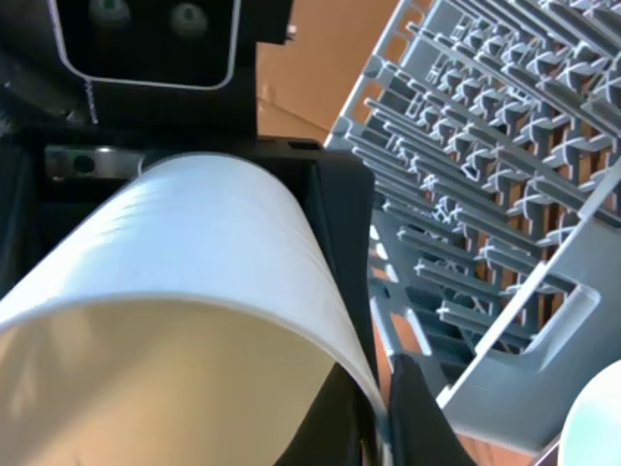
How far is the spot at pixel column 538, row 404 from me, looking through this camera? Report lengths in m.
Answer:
I'd say 0.28 m.
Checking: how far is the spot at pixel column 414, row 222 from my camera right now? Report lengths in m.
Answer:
Around 0.49 m.
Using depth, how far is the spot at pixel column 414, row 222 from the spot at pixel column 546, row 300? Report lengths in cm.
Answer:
About 24 cm.
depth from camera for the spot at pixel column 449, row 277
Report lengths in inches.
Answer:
That's 16 in.
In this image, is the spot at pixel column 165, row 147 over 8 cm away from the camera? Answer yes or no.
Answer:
yes
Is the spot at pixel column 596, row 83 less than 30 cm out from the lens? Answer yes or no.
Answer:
no
